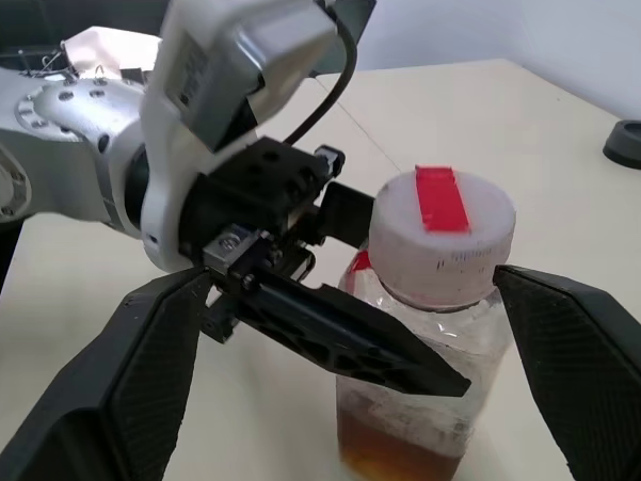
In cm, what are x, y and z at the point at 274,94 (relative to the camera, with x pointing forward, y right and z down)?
(12.1, -1.3, -4.2)

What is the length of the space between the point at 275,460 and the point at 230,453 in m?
0.03

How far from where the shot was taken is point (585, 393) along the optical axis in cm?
7.0

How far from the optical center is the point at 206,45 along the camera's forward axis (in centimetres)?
10.5

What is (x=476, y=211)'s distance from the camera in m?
0.11

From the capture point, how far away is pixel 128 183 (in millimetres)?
169

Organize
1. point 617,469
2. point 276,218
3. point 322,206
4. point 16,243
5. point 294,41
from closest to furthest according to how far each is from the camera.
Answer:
point 617,469
point 294,41
point 276,218
point 322,206
point 16,243

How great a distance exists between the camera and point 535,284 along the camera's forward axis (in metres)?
0.09

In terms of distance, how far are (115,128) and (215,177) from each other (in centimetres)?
5.0

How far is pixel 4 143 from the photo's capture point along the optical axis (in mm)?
169

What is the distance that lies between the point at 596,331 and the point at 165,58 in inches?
4.61

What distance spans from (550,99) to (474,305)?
656mm

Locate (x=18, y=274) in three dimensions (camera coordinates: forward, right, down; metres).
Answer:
(0.333, -0.245, 0.028)

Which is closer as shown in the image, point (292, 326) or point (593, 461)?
point (593, 461)

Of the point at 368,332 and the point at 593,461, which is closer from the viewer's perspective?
the point at 593,461

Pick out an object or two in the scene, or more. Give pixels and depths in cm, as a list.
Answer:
- drink [402,448]: 17.0 cm

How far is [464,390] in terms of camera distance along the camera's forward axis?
4.61 inches

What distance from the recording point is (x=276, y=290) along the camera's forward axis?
13.3 cm
